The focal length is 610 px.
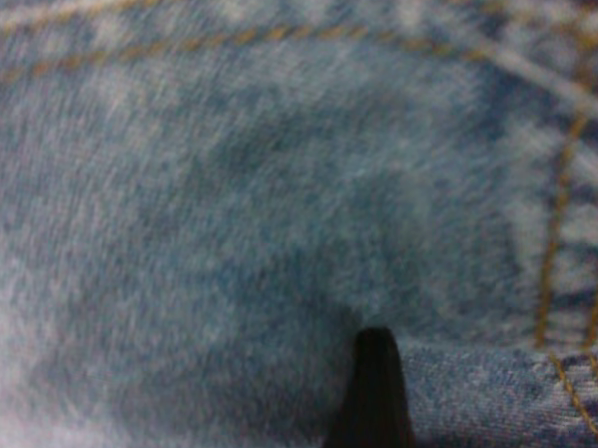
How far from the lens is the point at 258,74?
11.1 cm

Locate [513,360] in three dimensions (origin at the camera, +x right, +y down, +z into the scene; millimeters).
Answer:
(45, 29, 128)

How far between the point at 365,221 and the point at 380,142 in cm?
1.5

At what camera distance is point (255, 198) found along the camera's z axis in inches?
4.58

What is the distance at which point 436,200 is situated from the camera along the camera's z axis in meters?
0.114

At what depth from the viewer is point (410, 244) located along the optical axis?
0.382ft

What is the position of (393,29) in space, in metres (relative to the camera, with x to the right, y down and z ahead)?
(0.017, -0.035, 0.112)

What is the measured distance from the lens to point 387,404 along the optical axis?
0.095 metres

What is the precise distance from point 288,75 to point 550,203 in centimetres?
5.4

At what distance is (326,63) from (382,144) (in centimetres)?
1.8

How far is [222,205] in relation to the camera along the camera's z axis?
0.117 m

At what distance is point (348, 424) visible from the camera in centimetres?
9.0

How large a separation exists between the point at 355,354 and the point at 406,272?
0.020 m

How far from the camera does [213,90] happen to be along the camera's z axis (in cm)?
11.1

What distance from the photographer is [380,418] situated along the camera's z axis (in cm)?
9.2

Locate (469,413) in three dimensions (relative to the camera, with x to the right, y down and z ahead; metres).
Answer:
(0.036, 0.040, 0.128)

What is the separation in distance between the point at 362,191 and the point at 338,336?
3.0cm
